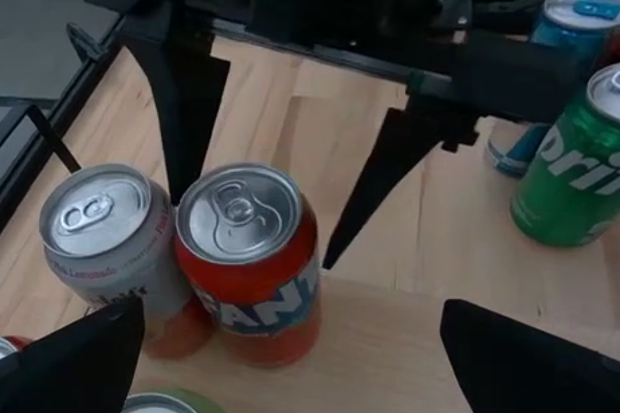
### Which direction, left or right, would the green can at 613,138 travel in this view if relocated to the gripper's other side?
left

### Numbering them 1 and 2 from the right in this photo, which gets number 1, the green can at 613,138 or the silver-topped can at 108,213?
the green can

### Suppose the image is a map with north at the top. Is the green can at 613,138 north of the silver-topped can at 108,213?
yes

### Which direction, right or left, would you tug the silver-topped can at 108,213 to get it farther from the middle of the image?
left

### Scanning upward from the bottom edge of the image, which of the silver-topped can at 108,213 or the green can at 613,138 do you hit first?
the silver-topped can

